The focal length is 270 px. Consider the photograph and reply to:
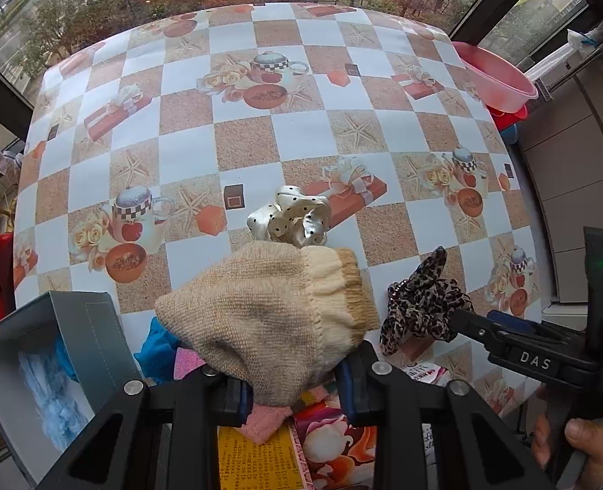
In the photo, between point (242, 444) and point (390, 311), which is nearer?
point (242, 444)

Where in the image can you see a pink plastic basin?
[496,74]

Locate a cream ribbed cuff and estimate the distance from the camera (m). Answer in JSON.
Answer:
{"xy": [329, 303], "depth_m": 0.081}

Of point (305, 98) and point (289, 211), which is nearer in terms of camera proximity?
point (289, 211)

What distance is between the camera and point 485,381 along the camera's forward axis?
0.270 meters

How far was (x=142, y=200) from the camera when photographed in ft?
0.788

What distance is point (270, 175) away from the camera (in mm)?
266

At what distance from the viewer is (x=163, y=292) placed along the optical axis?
0.231 meters

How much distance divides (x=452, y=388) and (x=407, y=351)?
22.3 cm

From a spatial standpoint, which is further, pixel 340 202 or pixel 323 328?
pixel 340 202

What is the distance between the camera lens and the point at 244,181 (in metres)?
0.261

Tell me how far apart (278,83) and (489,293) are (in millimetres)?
389

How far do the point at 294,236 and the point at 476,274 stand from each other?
0.247 metres

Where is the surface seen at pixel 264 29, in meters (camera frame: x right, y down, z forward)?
(-0.051, -0.318, 0.291)

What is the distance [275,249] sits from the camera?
93 mm

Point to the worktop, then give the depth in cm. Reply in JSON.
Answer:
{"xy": [302, 139], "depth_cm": 27.8}

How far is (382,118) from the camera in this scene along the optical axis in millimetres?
300

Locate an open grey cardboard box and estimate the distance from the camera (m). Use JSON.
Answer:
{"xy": [87, 337], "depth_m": 0.152}

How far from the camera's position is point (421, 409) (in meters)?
0.062

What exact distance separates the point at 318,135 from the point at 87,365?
0.316m

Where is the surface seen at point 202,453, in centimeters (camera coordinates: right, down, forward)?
(-2.3, 4.8, 4.4)
